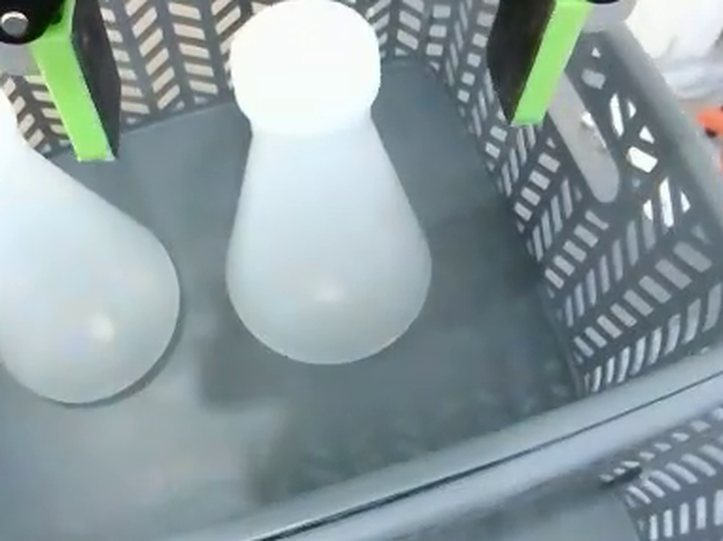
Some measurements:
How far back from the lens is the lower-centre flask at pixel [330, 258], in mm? approximately 226 millimeters
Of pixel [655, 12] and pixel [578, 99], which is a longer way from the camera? pixel [655, 12]
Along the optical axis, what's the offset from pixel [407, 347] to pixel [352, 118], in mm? approximately -106 millimeters
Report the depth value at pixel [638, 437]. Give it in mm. approximately 144 millimeters
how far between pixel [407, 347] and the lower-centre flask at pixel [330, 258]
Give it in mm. approximately 70 millimeters
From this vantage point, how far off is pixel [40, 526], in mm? approximately 245 millimeters
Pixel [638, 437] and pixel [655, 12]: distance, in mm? approximately 1513 millimeters
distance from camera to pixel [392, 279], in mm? approximately 250 millimeters
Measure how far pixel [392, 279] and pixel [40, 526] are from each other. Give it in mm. approximately 174 millimeters
